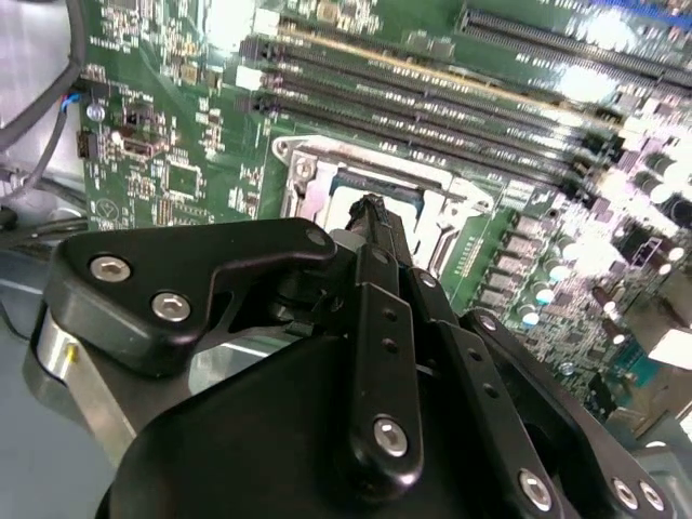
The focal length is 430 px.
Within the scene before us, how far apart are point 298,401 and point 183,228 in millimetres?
46

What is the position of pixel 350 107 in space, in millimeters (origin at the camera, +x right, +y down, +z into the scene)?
(3, -62, 180)

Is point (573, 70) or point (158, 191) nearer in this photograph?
point (573, 70)

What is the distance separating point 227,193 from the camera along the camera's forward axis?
210 mm

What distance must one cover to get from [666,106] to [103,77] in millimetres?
236

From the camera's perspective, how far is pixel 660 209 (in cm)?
18.9

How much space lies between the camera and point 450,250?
0.207 meters

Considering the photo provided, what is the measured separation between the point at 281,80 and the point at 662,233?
0.183 meters

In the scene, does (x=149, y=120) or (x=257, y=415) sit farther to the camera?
(x=149, y=120)

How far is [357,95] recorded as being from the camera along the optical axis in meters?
0.177

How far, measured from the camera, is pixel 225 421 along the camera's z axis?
0.063 m

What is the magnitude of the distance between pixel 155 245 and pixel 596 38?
0.560 ft

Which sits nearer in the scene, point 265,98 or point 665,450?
point 265,98

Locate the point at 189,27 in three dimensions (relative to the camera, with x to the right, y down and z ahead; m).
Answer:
(-0.064, -0.094, 0.174)

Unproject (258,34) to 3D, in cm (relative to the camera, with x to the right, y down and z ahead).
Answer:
(-3.2, -8.2, 15.8)

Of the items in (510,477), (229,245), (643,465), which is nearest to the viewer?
(510,477)

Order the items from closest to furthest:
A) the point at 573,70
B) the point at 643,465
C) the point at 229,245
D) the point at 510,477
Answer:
the point at 510,477 → the point at 229,245 → the point at 573,70 → the point at 643,465

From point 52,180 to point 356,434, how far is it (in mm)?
252

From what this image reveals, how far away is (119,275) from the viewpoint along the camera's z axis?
0.242 ft

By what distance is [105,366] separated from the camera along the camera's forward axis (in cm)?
7.0

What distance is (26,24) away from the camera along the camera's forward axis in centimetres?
19.4

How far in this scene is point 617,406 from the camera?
216mm

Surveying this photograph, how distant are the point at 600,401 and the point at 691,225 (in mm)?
107
